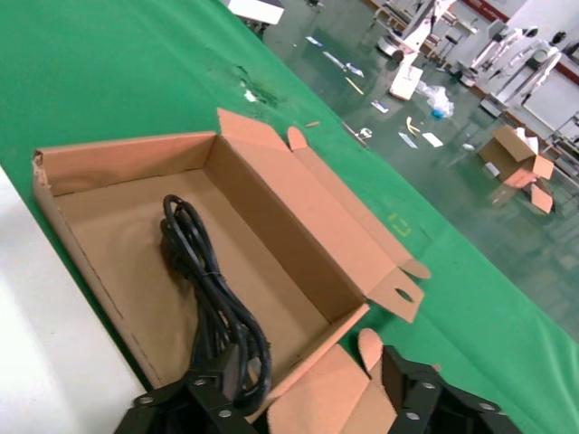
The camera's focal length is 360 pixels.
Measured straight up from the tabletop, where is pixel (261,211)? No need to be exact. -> 2 centimeters.
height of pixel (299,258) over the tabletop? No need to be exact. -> 2 centimeters.
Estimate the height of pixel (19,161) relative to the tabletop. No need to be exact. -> 0 centimeters.
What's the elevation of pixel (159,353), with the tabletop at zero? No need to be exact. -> 0 centimeters.
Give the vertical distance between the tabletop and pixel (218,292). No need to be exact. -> 5 centimeters.
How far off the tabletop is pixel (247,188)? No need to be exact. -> 3 centimeters.
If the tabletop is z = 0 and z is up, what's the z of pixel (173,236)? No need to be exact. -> 3 centimeters.
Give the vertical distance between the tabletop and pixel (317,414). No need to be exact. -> 4 centimeters.
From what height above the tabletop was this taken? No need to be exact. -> 26 centimeters.
